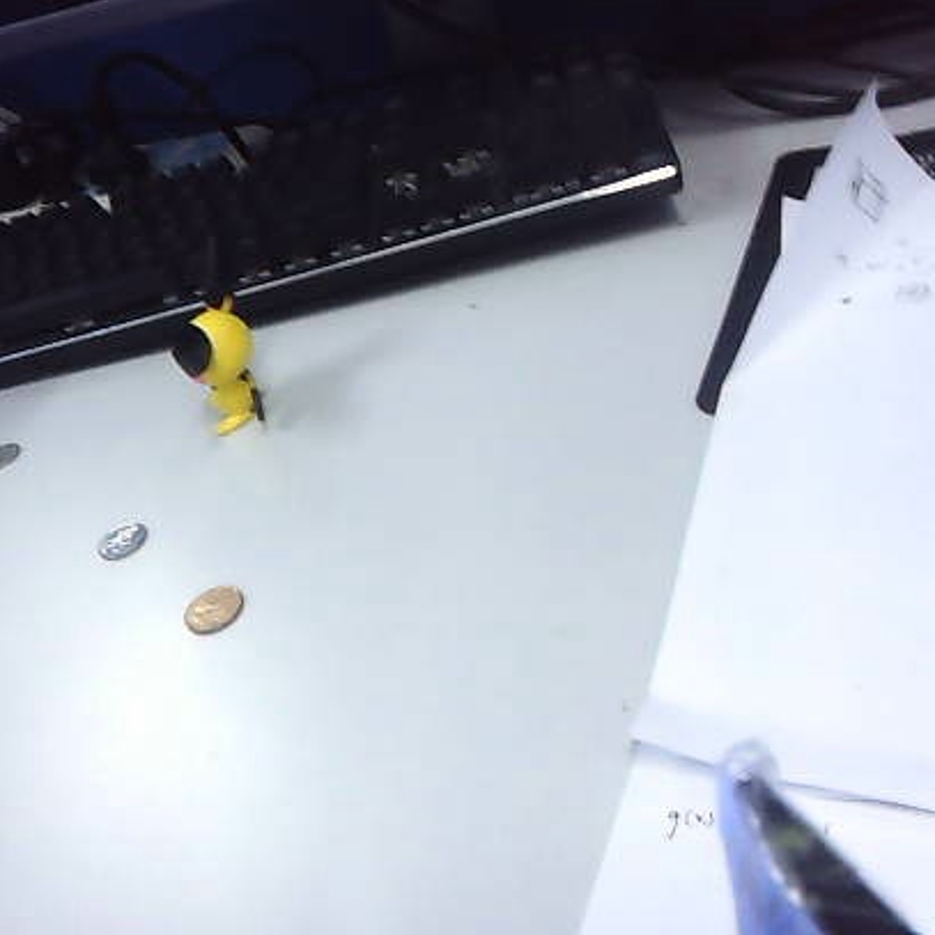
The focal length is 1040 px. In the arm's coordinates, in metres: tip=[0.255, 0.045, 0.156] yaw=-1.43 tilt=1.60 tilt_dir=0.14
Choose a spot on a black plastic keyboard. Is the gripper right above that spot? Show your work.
Black plastic keyboard: pixel (472, 164)
Going straight down, the gripper lands: below the picture
Gap right in the picture ≈ 0.002 m
Gap up in the picture ≈ 0.414 m
Picture right, in the arm's axes = (cos(yaw), sin(yaw)) = (cos(-1.43), sin(-1.43)) = (0.140, -0.990)
Picture up, in the arm's axes = (-sin(yaw), cos(yaw)) = (0.990, 0.140)
Move = gap right · picture right + gap up · picture up = 0.002 · (0.140, -0.990) + 0.414 · (0.990, 0.140) = (0.410, 0.056) m
Target = tip + move = (0.255, 0.045) + (0.410, 0.056) = (0.665, 0.101) m
Length of the move = √(0.410² + 0.056²) = 0.414 m
Lined up (within 0.02 m)? 0.414 ≥ 0.02, so no
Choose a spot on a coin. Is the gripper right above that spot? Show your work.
Coin: pixel (214, 607)
Going straight down, the gripper lands: below the picture
Gap right in the picture ≈ -0.105 m
Gap up in the picture ≈ 0.195 m
Picture right, in the arm's axes = (cos(yaw), sin(yaw)) = (cos(-1.43), sin(-1.43)) = (0.140, -0.990)
Picture up, in the arm's axes = (-sin(yaw), cos(yaw)) = (0.990, 0.140)
Move = gap right · picture right + gap up · picture up = -0.105 · (0.140, -0.990) + 0.195 · (0.990, 0.140) = (0.178, 0.131) m
Target = tip + move = (0.255, 0.045) + (0.178, 0.131) = (0.433, 0.176) m
Length of the move = √(0.178² + 0.131²) = 0.221 m
Lined up (within 0.02 m)? 0.221 ≥ 0.02, so no
